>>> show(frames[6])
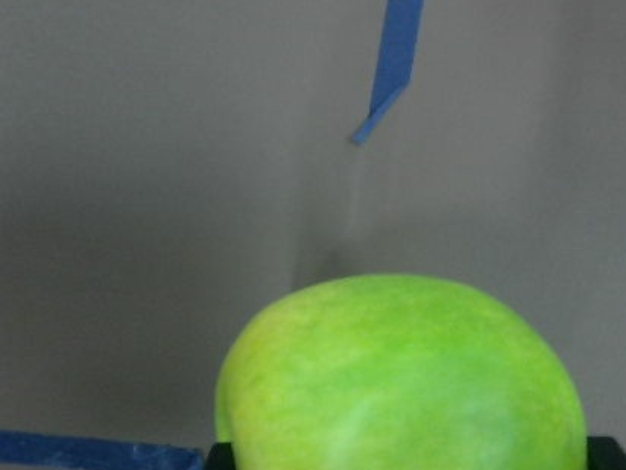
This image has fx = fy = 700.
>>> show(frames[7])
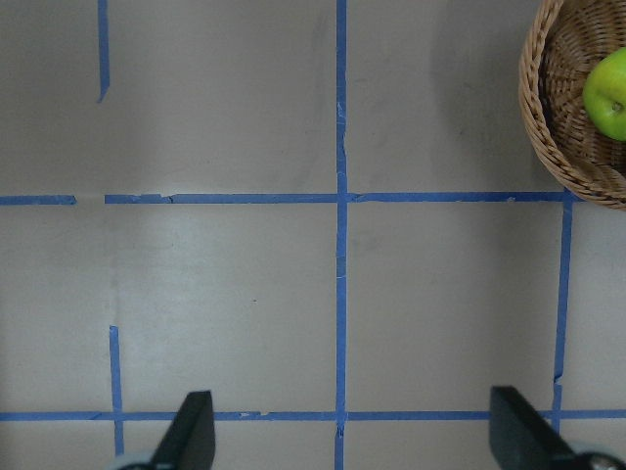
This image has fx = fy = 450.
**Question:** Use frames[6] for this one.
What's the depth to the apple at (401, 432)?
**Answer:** Estimated at 14.1 centimetres.

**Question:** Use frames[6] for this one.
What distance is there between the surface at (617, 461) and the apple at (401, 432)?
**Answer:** ~4.8 centimetres

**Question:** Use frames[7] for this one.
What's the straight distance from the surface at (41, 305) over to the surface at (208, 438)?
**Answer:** Straight line: 43.5 centimetres.

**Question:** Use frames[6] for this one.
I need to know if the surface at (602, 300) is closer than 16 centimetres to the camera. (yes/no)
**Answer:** No

